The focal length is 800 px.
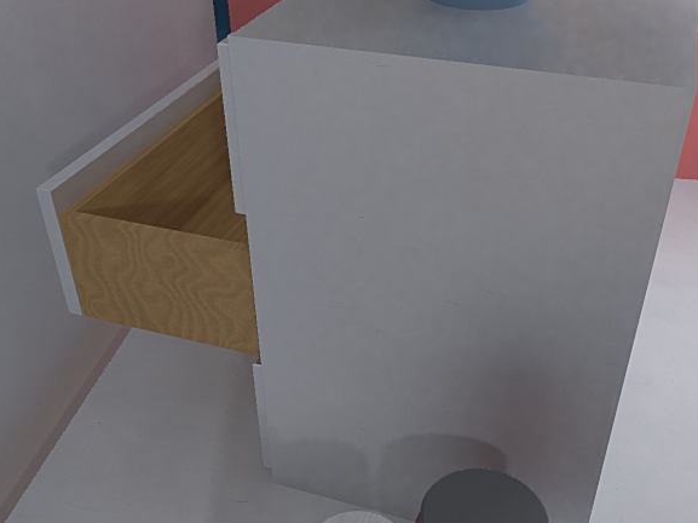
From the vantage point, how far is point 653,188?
1.302 feet

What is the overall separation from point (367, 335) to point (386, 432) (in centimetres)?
8.5

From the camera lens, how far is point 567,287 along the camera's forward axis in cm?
44.4

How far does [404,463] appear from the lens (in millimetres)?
568

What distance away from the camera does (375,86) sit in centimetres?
42.0

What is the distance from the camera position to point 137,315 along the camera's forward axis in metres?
0.596

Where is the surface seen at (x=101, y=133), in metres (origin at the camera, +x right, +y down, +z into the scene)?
(-0.242, -0.125, 0.788)

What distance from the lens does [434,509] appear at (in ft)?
1.478

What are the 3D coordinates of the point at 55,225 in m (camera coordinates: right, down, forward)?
(-0.209, -0.025, 0.572)

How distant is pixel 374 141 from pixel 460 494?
0.683 ft

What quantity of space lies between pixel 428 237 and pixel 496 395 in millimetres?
119

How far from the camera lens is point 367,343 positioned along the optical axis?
1.702ft

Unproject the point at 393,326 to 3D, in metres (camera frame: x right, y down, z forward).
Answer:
(0.028, 0.041, 0.503)

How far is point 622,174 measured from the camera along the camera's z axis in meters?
0.399

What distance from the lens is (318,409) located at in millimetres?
569
